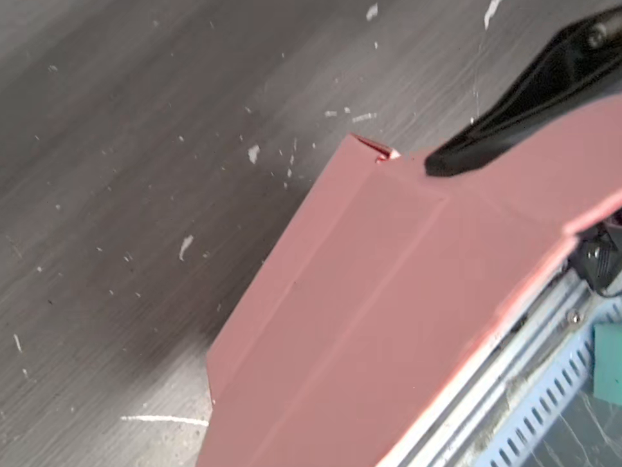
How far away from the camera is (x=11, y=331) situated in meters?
0.230

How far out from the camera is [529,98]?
149 millimetres

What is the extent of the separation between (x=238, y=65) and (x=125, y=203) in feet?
0.379

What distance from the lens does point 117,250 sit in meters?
0.257

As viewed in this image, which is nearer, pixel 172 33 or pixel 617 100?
pixel 617 100

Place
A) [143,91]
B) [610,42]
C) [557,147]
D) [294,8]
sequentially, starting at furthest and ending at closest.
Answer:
[294,8]
[143,91]
[610,42]
[557,147]

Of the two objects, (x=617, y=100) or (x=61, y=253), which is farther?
(x=61, y=253)

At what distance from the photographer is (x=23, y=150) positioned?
9.30 inches

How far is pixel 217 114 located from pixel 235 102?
16 mm

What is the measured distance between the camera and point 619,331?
1.289 ft

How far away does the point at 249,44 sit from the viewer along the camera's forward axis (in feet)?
0.975

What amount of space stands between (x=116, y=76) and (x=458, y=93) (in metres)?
0.258

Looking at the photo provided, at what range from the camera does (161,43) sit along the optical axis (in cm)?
27.2

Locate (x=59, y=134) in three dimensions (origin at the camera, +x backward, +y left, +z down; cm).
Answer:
(-24.5, 15.3, -5.6)

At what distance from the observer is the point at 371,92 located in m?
0.335

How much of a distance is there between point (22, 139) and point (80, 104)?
3.9cm

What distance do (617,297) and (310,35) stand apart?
1.109 ft

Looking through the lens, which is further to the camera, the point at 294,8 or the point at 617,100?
the point at 294,8

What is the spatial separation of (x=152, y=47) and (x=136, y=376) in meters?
0.196

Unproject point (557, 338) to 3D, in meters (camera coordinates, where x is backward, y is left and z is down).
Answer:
(-0.397, -0.203, 0.085)

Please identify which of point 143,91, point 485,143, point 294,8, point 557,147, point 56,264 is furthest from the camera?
point 294,8

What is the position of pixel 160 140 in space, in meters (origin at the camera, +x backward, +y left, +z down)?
(-0.270, 0.098, -0.056)

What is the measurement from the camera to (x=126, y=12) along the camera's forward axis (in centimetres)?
26.4
